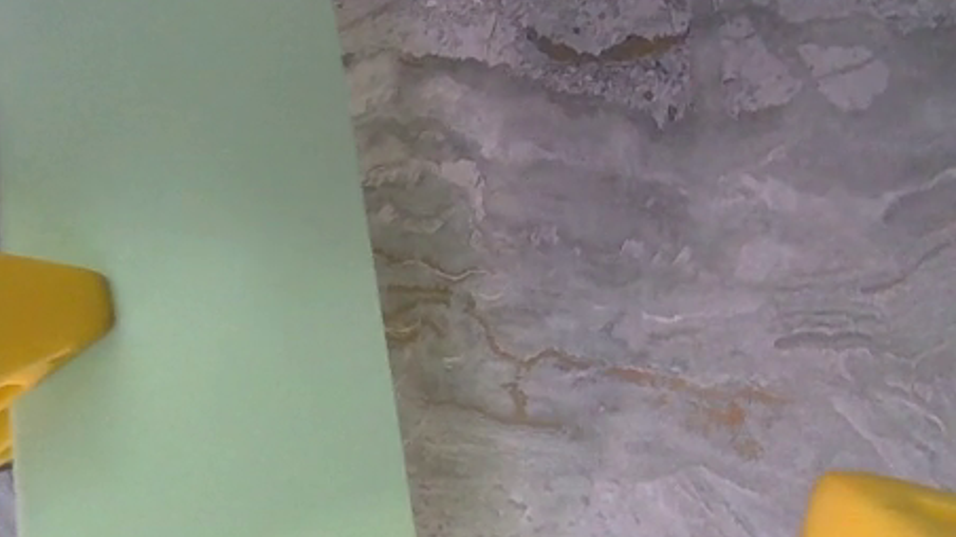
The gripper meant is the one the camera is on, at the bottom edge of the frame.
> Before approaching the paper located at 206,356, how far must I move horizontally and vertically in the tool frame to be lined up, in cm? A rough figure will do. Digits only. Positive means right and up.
[-4, -4]
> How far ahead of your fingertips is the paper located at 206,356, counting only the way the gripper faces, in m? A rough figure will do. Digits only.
0.09
